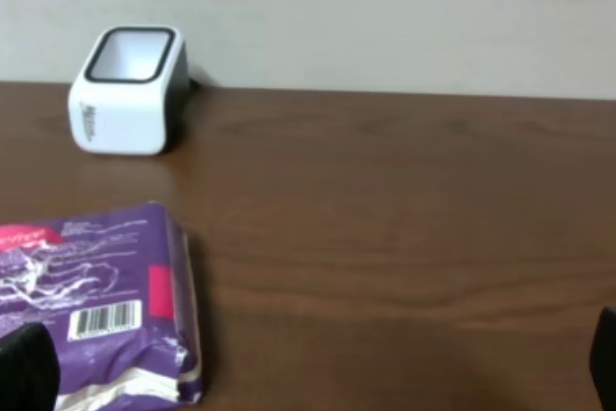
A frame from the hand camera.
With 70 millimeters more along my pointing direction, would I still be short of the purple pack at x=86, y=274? Yes.
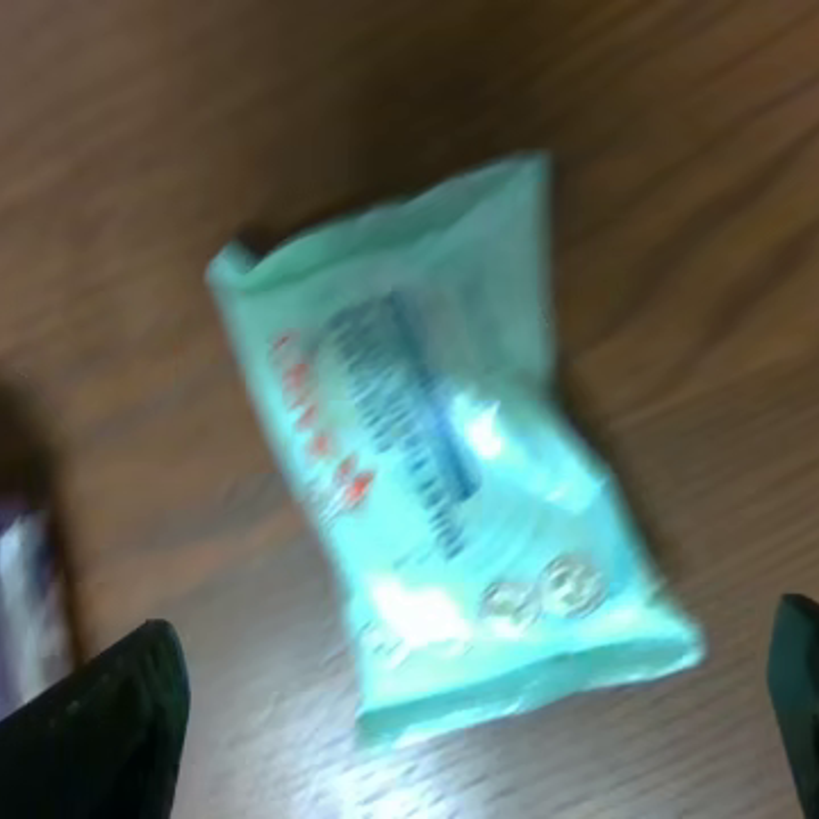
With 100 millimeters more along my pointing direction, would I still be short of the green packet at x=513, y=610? No.
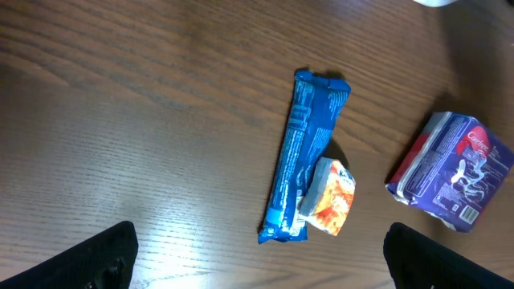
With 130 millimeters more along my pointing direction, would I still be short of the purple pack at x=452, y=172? Yes.
